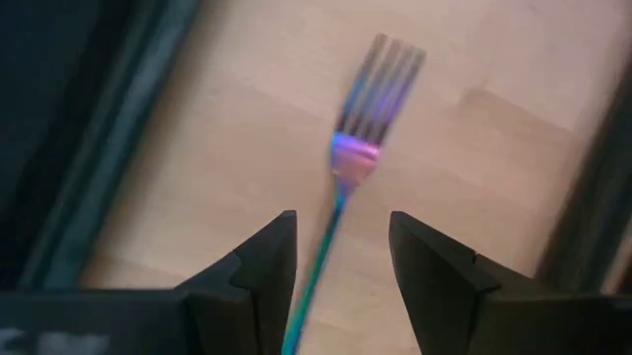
How far would my fingertips travel in a straight line to get to the fork (cm)? Roughly is fine.
9 cm, roughly.

